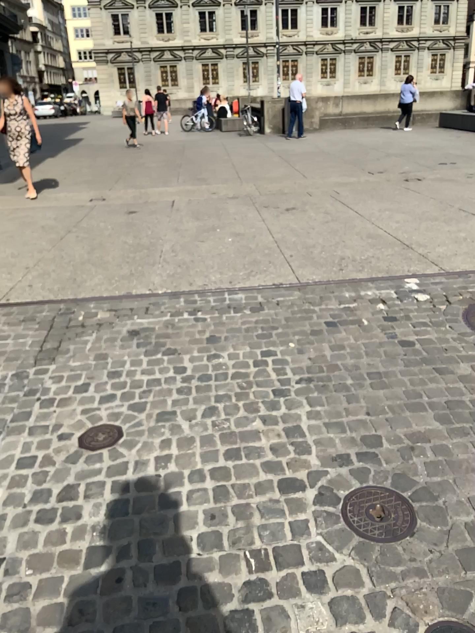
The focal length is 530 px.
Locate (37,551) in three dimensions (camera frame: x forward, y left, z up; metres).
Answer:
(1.83, 0.68, -0.83)

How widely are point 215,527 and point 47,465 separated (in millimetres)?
806

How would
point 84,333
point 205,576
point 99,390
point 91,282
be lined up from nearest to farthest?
point 205,576 → point 99,390 → point 84,333 → point 91,282

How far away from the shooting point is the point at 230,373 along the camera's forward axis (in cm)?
281

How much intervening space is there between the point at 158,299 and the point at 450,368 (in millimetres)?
1998

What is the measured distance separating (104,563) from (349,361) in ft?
5.31

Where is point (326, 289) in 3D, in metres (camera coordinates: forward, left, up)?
(3.86, -0.65, 0.15)

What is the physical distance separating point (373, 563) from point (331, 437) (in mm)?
630

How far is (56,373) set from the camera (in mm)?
2885

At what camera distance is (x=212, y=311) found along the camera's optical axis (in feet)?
11.6

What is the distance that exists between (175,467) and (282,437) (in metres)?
0.47

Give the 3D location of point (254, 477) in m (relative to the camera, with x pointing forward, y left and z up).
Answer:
(2.08, -0.07, -0.66)

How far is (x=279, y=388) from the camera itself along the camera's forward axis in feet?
8.69

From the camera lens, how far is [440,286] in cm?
378

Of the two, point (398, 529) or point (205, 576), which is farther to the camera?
point (398, 529)

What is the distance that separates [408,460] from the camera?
83.7 inches

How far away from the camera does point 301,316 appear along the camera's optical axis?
341 cm

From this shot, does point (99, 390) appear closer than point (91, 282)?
Yes

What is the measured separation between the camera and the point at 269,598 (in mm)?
1617

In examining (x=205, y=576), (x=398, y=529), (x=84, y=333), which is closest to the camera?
(x=205, y=576)

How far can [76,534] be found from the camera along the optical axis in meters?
1.88

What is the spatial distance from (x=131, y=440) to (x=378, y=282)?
7.67ft
